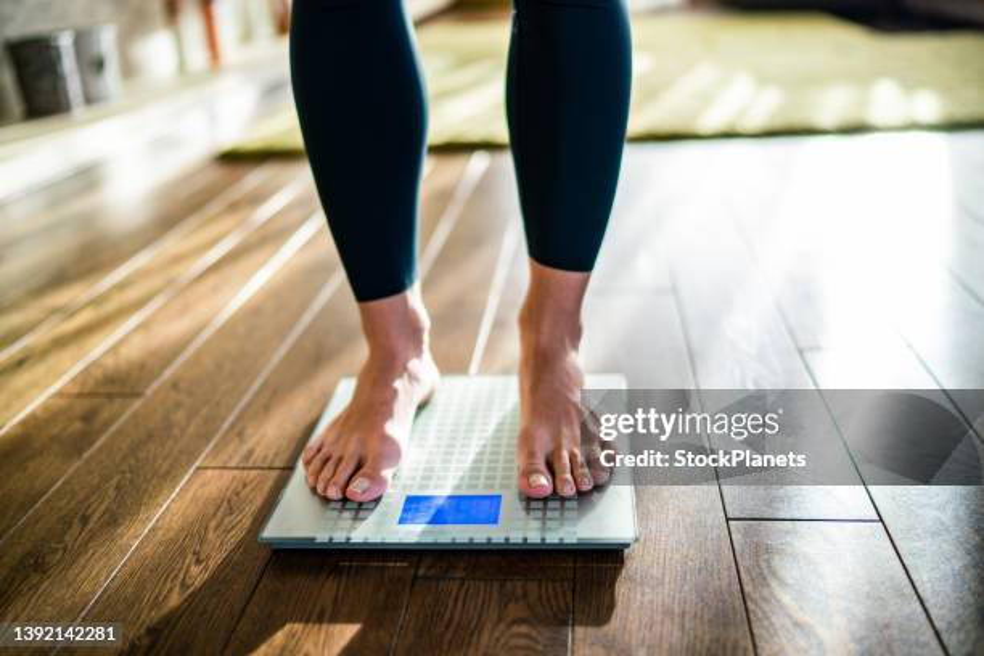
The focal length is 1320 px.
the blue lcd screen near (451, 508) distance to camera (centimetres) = 111.4
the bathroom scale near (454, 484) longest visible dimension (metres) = 0.297
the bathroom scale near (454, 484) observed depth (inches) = 45.0
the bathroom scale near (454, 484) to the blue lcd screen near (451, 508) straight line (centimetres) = 3.4
